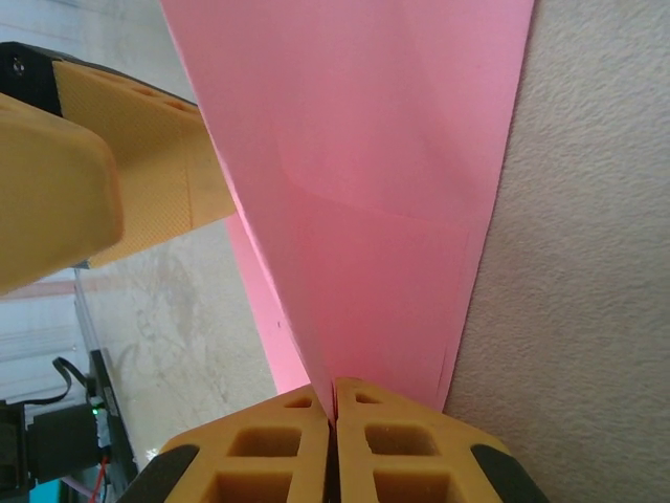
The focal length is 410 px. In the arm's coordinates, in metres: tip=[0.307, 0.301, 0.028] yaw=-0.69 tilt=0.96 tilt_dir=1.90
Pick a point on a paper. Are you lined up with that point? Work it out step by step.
Paper: pixel (359, 115)
Spot straight below the gripper: (388, 381)
Error right in the picture ≈ 0.001 m
Error up in the picture ≈ 0.065 m
Picture right, in the arm's axes = (cos(yaw), sin(yaw)) = (cos(-0.69), sin(-0.69)) = (0.771, -0.637)
Picture up, in the arm's axes = (-sin(yaw), cos(yaw)) = (0.637, 0.771)
Move = error right * picture right + error up * picture up = 0.001 * (0.771, -0.637) + 0.065 * (0.637, 0.771) = (0.042, 0.049) m
Goal = tip + move = (0.307, 0.301) + (0.042, 0.049) = (0.349, 0.350) m
Distance to move = sqrt(0.042^2 + 0.049^2) = 0.065 m
Lined up (within 0.02 m)? 0.065 >= 0.02, so no
